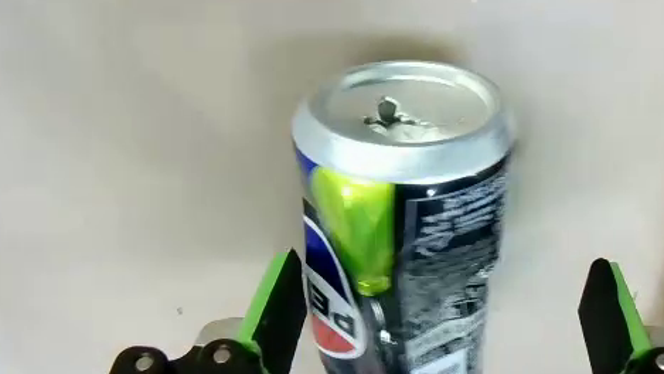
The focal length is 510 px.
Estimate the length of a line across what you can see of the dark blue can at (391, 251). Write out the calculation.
Real span ≈ 4.8 cm
Endpoints: (305, 259), (500, 243)
Span in pixels = √((500 - 305)² + (259 - 243)²) = 196 px
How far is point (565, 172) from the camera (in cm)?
16.7
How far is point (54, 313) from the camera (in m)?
0.167
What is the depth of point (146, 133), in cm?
13.6
